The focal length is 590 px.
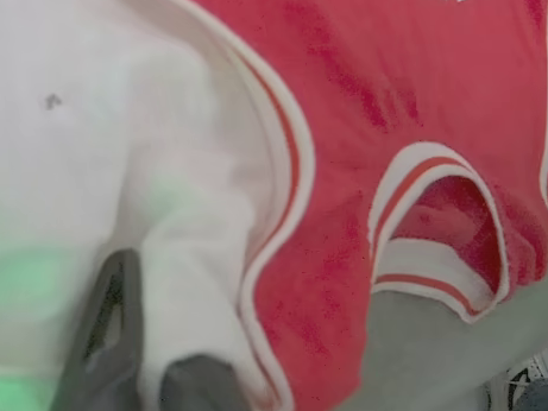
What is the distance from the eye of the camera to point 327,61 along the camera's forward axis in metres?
0.19

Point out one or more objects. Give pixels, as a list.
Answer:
- collar (439, 266)

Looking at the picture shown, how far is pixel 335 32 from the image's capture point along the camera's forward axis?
0.19 metres

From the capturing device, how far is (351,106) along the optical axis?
0.20 m

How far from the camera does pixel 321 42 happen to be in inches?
7.37
